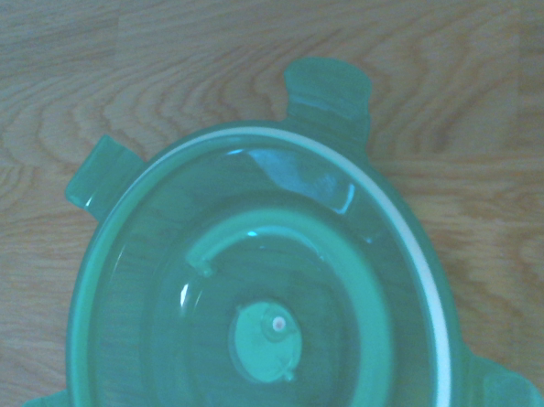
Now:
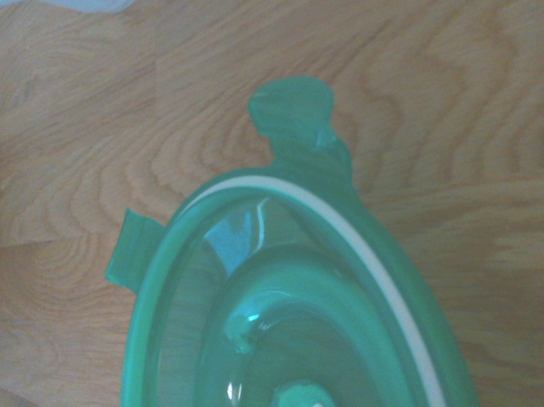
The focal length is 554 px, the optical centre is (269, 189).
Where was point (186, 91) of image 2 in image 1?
[149, 50]
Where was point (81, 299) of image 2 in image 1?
[6, 226]
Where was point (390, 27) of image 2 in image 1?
[341, 35]
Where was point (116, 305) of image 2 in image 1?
[49, 233]
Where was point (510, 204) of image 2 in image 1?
[410, 175]
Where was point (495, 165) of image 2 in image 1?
[403, 147]
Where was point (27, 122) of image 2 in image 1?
out of view
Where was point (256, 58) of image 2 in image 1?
[223, 36]
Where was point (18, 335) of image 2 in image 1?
out of view
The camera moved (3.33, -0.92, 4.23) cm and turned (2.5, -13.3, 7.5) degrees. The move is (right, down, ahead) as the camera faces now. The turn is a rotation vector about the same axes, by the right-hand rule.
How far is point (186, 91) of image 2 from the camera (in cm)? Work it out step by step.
Same point in image 1: (149, 50)
Lens distortion: small
Corrected for the turn = (149, 50) rotated by (-2.5, 13.3, -7.5) degrees = (265, 87)
Parallax in x = 265 − 186 = 79 px
Pixels from centre = 265 − 269 = -4 px
Depth = (focal length × move right − pixels from centre × move ahead) / parallax = (554 × 3.33 − (-4) × 4.23) / 79 = (1844.82 − (-16.92)) / 79 = 1861.74 / 79 = 23.6 cm
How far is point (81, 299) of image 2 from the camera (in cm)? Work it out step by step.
Same point in image 1: (6, 226)
Lens distortion: small
Corrected for the turn = (6, 226) rotated by (-2.5, 13.3, -7.5) degrees = (157, 270)
Parallax in x = 157 − 81 = 76 px
Pixels from centre = 157 − 269 = -112 px
Depth = (focal length × move right − pixels from centre × move ahead) / parallax = (554 × 3.33 − (-112) × 4.23) / 76 = (1844.82 − (-473.76)) / 76 = 2318.58 / 76 = 30.5 cm
